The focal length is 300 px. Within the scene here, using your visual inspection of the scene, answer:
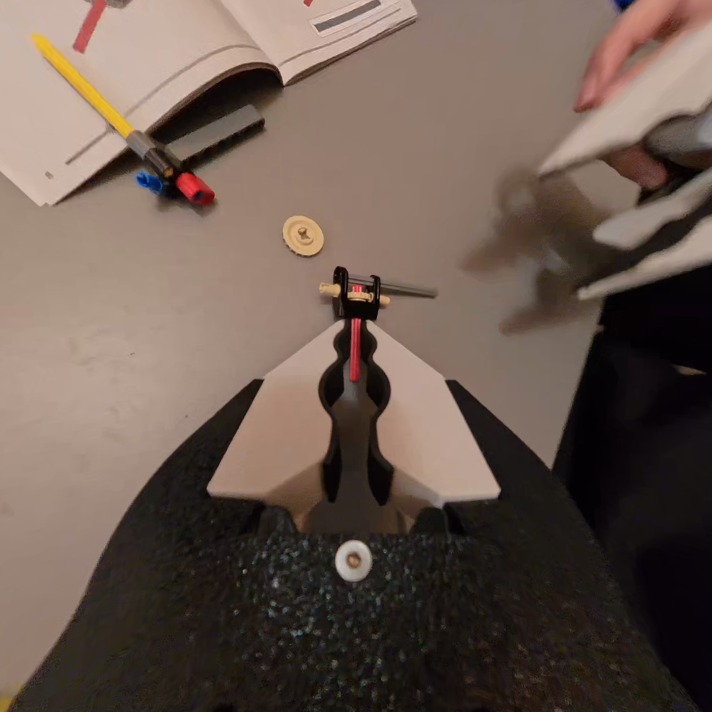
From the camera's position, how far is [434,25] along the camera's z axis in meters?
0.22

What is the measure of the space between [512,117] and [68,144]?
0.30 m

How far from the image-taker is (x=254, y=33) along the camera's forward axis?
153 millimetres

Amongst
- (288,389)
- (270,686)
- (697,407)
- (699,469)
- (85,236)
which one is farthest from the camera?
(697,407)

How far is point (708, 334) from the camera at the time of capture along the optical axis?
9.44 inches

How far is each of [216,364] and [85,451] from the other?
5.1cm

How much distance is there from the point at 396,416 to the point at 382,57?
0.24 metres

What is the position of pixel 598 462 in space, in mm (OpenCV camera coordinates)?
(184, 81, 227)

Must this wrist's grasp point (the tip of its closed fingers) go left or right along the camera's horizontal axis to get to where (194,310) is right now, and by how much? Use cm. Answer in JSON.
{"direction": "left", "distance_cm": 6.8}

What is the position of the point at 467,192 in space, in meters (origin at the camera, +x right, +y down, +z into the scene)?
(0.078, -0.115, 0.210)

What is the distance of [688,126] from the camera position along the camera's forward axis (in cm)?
14.8

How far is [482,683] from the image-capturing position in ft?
0.13

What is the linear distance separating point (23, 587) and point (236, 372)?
9.0cm

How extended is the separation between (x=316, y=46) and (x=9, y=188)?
0.17 meters

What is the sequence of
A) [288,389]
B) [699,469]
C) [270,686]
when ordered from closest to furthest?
[270,686]
[288,389]
[699,469]

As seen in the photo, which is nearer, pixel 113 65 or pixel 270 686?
pixel 270 686

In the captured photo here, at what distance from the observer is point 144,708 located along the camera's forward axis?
37 millimetres

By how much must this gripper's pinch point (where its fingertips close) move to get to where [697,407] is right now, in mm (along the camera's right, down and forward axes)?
(244, 51, 60)

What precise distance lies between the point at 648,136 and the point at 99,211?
27.0 cm

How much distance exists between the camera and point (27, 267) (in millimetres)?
105

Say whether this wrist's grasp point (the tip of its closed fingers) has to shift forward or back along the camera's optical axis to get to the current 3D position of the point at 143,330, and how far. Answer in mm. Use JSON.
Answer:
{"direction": "back", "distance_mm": 36}

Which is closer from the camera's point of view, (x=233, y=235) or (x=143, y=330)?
(x=143, y=330)

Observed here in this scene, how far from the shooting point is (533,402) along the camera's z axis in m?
0.21

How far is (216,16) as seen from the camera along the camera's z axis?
12.8cm

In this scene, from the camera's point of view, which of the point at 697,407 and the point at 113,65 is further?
the point at 697,407

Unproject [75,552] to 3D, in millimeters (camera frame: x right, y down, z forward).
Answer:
(-92, 65, 98)

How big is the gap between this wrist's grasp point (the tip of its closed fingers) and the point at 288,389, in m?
0.07
